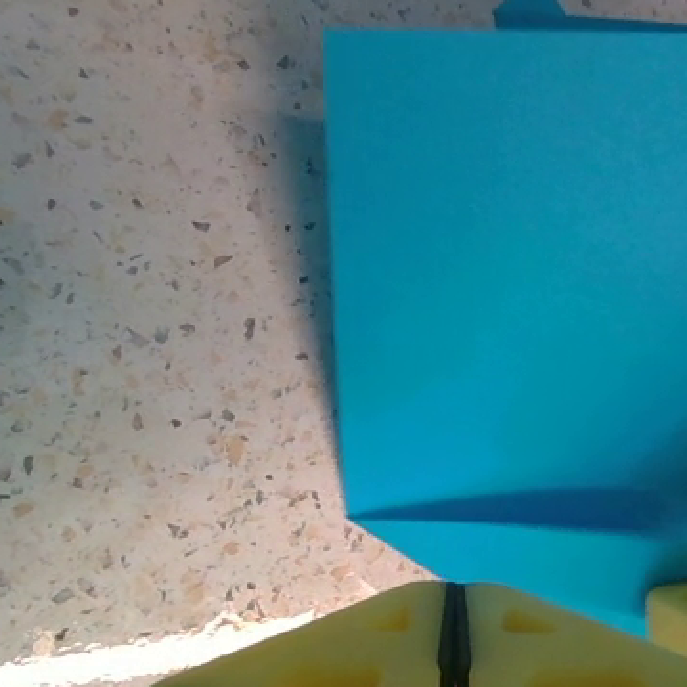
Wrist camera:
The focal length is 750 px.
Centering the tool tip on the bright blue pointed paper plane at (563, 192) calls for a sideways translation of 1.9 cm to the right.
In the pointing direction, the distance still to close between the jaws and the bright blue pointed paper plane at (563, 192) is 6.8 cm.
